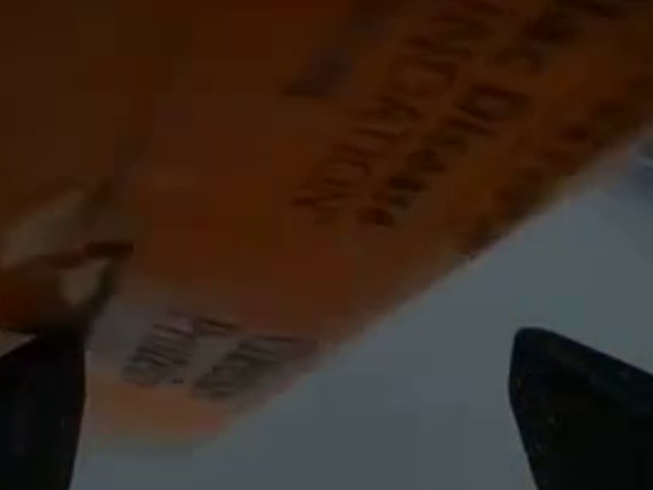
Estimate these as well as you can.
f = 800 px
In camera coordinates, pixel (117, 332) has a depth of 10.7 cm.
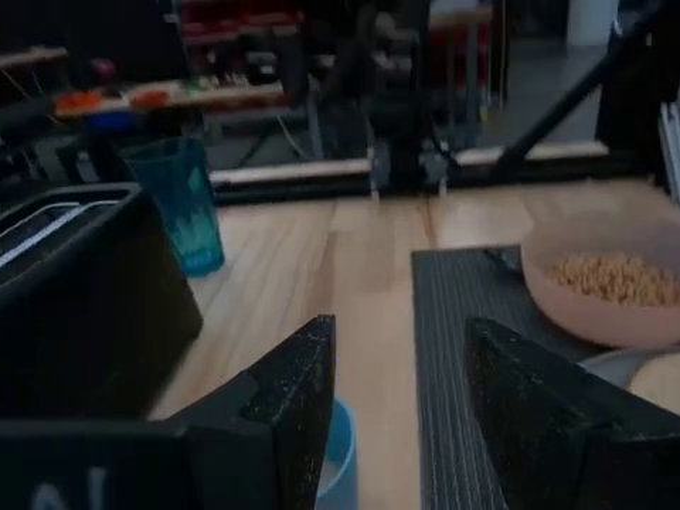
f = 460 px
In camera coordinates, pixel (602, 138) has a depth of 78.8 cm.
